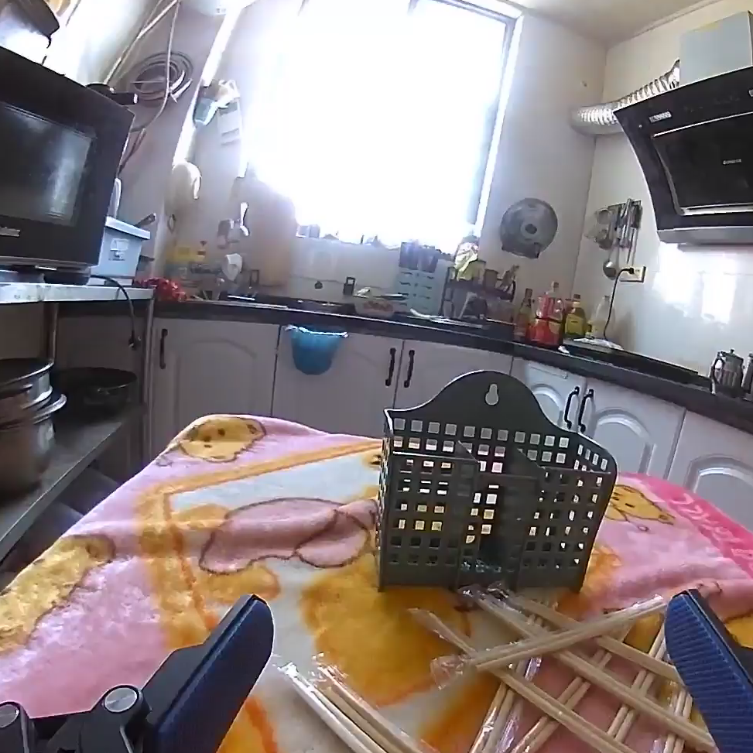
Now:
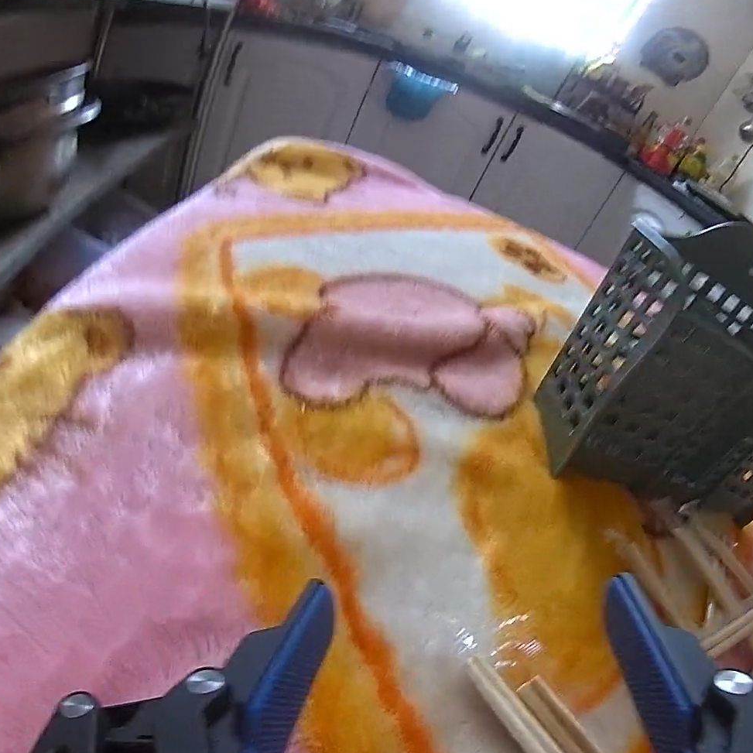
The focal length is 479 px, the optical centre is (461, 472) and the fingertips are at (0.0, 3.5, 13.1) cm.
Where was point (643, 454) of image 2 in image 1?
[439, 559]
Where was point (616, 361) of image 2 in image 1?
[386, 504]
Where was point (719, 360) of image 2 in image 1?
[444, 476]
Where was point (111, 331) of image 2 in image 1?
[101, 547]
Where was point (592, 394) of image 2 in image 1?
[382, 531]
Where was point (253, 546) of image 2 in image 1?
[178, 633]
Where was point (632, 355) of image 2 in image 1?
[386, 496]
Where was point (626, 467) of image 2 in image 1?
[432, 572]
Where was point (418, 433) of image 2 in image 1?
[279, 580]
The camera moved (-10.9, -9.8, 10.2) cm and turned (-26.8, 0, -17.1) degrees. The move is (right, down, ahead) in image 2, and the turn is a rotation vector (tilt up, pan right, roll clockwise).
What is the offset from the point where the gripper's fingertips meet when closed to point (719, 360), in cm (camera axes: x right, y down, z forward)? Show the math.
Match in image 1: (444, 476)
Lens distortion: too large to triangulate
Depth by eye ~ 19.3 cm
Right of the camera ~ 11.9 cm
Down from the camera ~ -5.2 cm
Offset = (right, down, depth) - fingertips = (11.9, -5.2, 19.3) - (0.0, 3.5, 13.1) = (11.9, -8.7, 6.2) cm
Between the fingers? no
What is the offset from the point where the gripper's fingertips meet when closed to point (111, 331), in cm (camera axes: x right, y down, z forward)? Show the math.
Match in image 1: (101, 547)
Lens distortion: too large to triangulate
Depth by eye ~ 17.2 cm
Right of the camera ~ -16.4 cm
Down from the camera ~ -6.6 cm
Offset = (right, down, depth) - fingertips = (-16.4, -6.6, 17.2) - (0.0, 3.5, 13.1) = (-16.4, -10.1, 4.1) cm
Between the fingers? no
